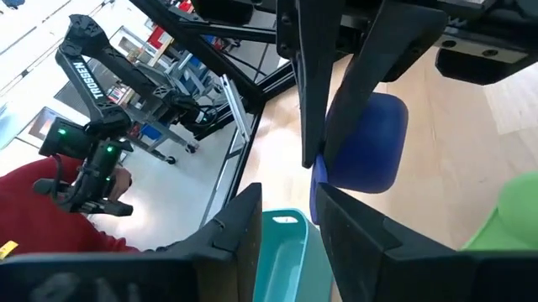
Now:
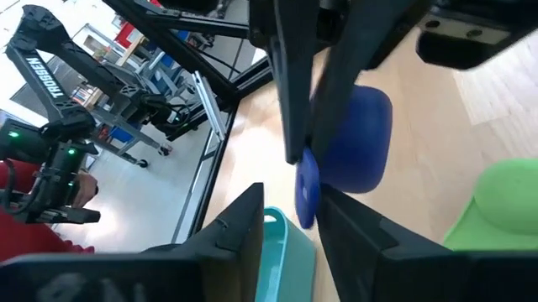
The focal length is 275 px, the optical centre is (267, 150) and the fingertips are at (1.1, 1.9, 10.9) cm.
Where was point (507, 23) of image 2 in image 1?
[523, 44]
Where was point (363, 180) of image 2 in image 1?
[375, 182]
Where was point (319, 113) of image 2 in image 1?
[333, 122]
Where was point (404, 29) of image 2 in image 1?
[418, 52]
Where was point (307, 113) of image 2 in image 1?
[322, 122]
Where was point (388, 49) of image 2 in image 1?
[404, 66]
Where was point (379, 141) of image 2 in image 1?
[392, 146]
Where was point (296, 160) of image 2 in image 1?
[310, 165]
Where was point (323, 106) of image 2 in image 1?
[337, 116]
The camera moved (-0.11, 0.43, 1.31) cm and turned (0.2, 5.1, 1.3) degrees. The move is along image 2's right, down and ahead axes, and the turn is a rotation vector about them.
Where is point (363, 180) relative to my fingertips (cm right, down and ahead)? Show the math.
In image 1: (375, 182)
Lens distortion: small, but the parallax is too slight for a reliable depth
Depth ≈ 14.1 cm
Right of the camera = (x − centre x) × depth ÷ focal length = (363 − 267) × 14.1 ÷ 275 = 4.9 cm
Down from the camera = (y − centre y) × depth ÷ focal length = (180 − 150) × 14.1 ÷ 275 = 1.5 cm
Offset = (right, down, depth) − fingertips = (4.9, 1.5, 14.1) − (1.1, 1.9, 10.9) = (3.8, -0.4, 3.2) cm
If I closed now, would that point be between the fingertips? no
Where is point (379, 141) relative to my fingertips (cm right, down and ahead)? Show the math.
In image 1: (392, 146)
Lens distortion: small, but the parallax is too slight for a reliable depth
Depth ≈ 13.6 cm
Right of the camera = (x − centre x) × depth ÷ focal length = (379 − 267) × 13.6 ÷ 275 = 5.5 cm
Down from the camera = (y − centre y) × depth ÷ focal length = (141 − 150) × 13.6 ÷ 275 = -0.4 cm
Offset = (right, down, depth) − fingertips = (5.5, -0.4, 13.6) − (1.1, 1.9, 10.9) = (4.4, -2.3, 2.7) cm
If I closed now, would that point be between the fingertips? no
